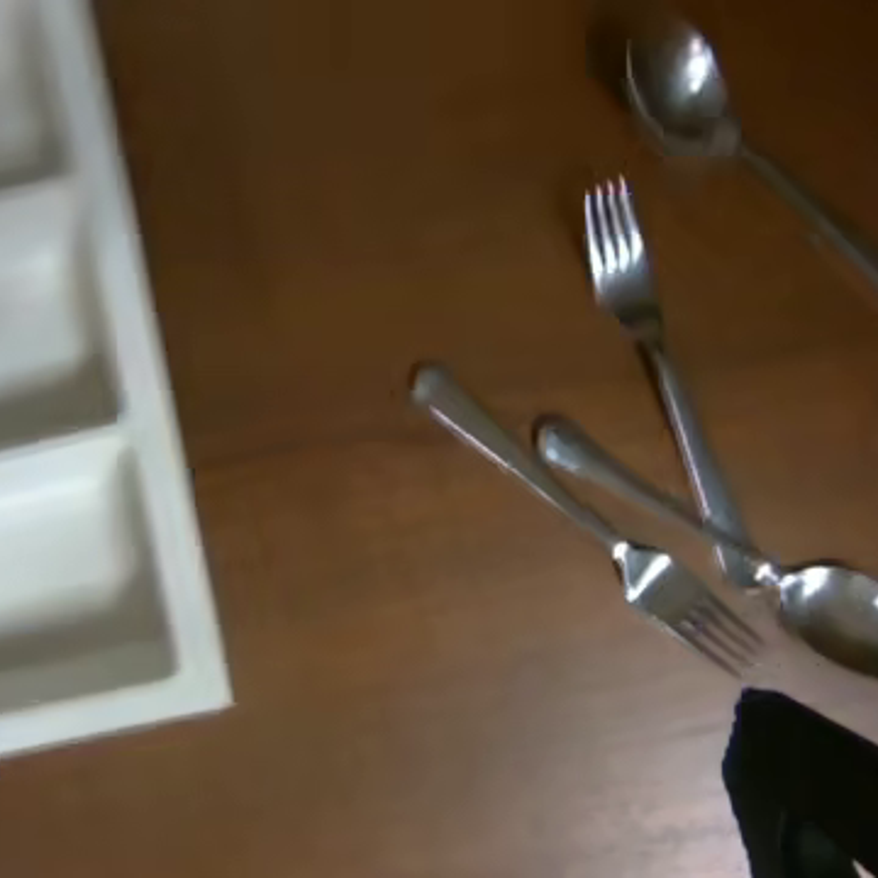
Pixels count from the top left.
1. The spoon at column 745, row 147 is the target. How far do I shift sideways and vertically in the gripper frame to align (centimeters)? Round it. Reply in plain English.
To center the spoon at column 745, row 147 on the tool axis, the gripper moves 19 centimeters to the right and 4 centimeters up.
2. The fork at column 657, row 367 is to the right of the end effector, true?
Yes.
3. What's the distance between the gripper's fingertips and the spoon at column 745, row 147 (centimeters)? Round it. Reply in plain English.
Distance from the claw tips to the spoon at column 745, row 147 is estimated at 37 centimeters.
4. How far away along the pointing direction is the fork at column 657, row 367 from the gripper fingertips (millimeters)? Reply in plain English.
In the gripper's forward direction, the gap from the tips to the fork at column 657, row 367 measures 272 millimeters.
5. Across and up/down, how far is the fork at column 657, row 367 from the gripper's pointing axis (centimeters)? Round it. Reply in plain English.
The alignment correction needed for the fork at column 657, row 367 in gripper coordinates is 14 centimeters to the right and 5 centimeters down.
